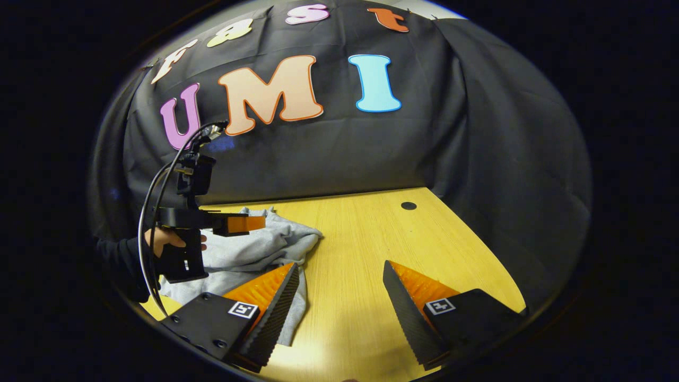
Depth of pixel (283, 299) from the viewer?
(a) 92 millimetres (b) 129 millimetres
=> a
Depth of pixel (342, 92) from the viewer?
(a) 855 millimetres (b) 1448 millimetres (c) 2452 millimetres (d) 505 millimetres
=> d
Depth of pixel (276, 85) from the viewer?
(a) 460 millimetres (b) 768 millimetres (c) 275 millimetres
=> a
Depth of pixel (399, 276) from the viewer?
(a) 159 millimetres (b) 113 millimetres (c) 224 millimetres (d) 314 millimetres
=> b
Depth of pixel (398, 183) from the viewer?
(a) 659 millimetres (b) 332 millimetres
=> a
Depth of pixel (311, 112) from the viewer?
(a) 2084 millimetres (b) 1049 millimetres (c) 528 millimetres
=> c
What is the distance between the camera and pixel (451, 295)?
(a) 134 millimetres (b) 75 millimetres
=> b
